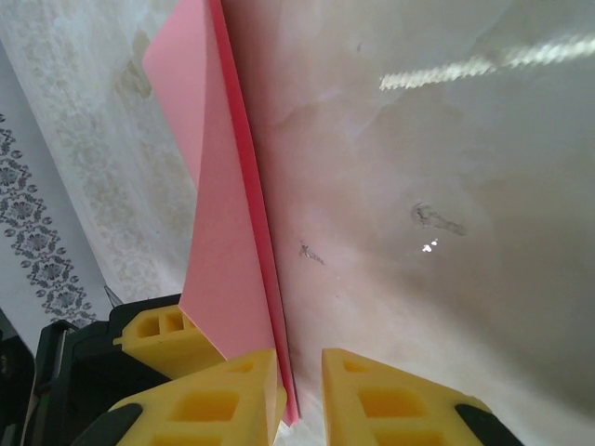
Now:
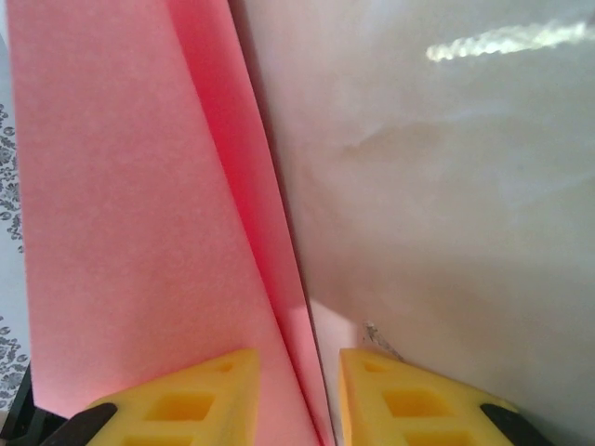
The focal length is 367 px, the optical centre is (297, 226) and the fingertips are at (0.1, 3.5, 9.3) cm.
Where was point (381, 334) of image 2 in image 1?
[310, 249]
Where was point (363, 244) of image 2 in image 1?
[293, 185]
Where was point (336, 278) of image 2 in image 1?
[282, 216]
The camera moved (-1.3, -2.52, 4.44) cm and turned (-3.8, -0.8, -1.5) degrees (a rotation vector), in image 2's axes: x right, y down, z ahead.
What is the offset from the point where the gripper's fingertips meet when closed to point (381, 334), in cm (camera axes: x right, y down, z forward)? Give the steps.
Match in image 1: (310, 249)
Lens distortion: small
Without the rotation = (310, 249) rotated by (3.8, 0.8, 1.5) degrees = (315, 225)
Disparity in y = 225 - 334 = -109 px
Pixels from centre = 225 - 226 = -1 px
Depth = (focal length * move down - pixels from centre * move ahead) / disparity = (367 * (-2.52) - (-1) * 4.44) / (-109) = (-924.84 - (-4.44)) / (-109) = -920.4 / (-109) = 8.4 cm
Right of the camera = (x - centre x) * depth / focal length = (381 - 297) * 8.4 / 367 = 1.9 cm
Down from the camera = (y - centre y) * depth / focal length = (334 - 226) * 8.4 / 367 = 2.5 cm
From the fingertips = (right, down, depth) - fingertips = (1.9, 2.5, 8.4) - (0.1, 3.5, 9.3) = (1.8, -1.0, -0.9) cm
Between the fingers? maybe
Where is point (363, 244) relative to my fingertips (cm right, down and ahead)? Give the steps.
Match in image 1: (293, 185)
Lens distortion: small
Without the rotation = (293, 185) rotated by (3.8, 0.8, 1.5) degrees = (300, 160)
Disparity in y = 160 - 244 = -84 px
Pixels from centre = 160 - 226 = -66 px
Depth = (focal length * move down - pixels from centre * move ahead) / disparity = (367 * (-2.52) - (-66) * 4.44) / (-84) = (-924.84 - (-293.04)) / (-84) = -631.8 / (-84) = 7.5 cm
Right of the camera = (x - centre x) * depth / focal length = (363 - 297) * 7.5 / 367 = 1.3 cm
Down from the camera = (y - centre y) * depth / focal length = (244 - 226) * 7.5 / 367 = 0.4 cm
From the fingertips = (right, down, depth) - fingertips = (1.3, 0.4, 7.5) - (0.1, 3.5, 9.3) = (1.2, -3.1, -1.8) cm
Between the fingers? no
